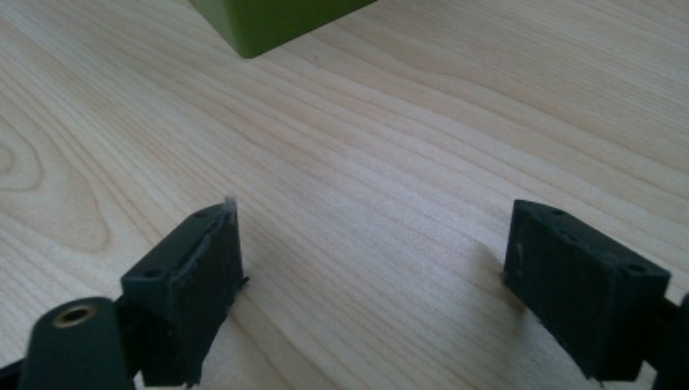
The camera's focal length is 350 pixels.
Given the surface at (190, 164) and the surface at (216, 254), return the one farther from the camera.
the surface at (190, 164)

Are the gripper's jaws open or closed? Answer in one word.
Open

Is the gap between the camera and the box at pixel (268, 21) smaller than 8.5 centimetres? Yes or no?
no

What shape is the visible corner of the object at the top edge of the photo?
The visible corner is rounded.

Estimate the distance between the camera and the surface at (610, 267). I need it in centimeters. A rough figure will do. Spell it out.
seven centimetres

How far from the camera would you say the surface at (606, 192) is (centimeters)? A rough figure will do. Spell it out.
fifteen centimetres

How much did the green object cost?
The photo doesn't show what the green object cost, so I can't tell.

